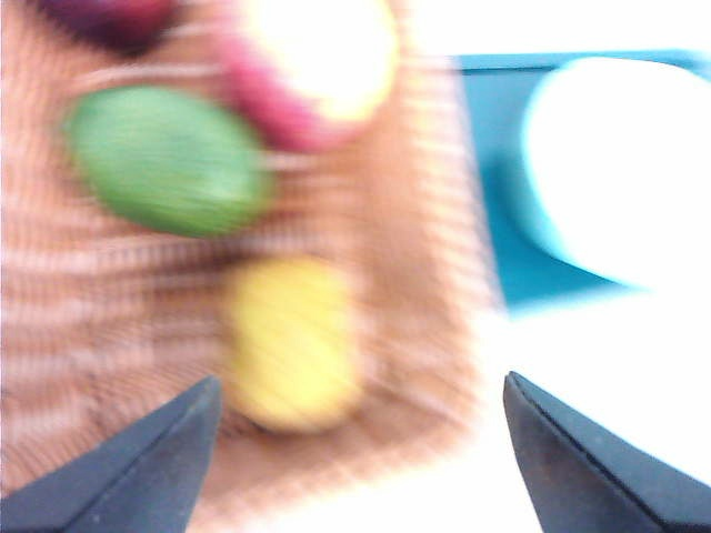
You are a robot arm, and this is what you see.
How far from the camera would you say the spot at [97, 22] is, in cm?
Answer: Approx. 21.3 cm.
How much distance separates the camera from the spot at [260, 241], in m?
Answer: Approx. 0.252 m.
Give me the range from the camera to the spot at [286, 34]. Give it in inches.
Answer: Approx. 8.0 in.
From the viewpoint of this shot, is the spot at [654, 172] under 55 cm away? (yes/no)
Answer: Yes.
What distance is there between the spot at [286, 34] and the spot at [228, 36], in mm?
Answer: Approx. 23 mm.
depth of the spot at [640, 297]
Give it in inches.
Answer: Approx. 12.6 in.
